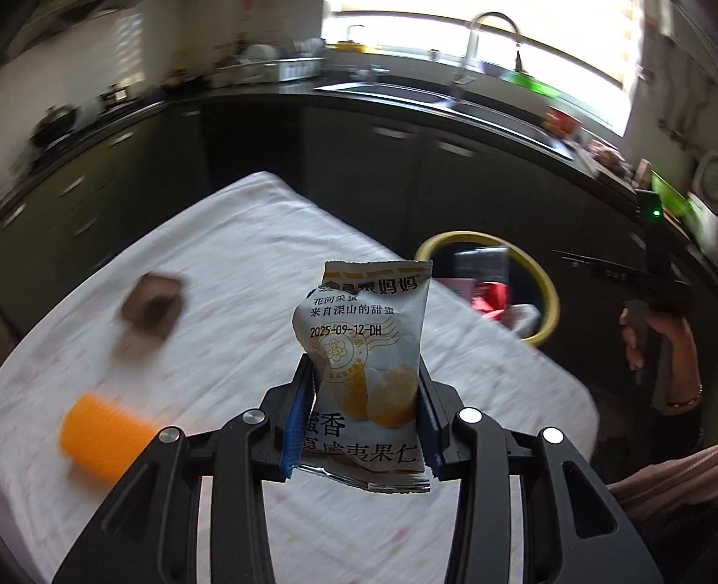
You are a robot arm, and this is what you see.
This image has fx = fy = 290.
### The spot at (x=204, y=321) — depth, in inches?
9.7

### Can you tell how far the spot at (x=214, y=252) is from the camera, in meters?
0.313

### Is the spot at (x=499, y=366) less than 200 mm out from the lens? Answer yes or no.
no

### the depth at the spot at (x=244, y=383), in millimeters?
212

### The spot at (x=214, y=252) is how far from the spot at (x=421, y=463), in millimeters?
318

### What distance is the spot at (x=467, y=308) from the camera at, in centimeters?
28.5

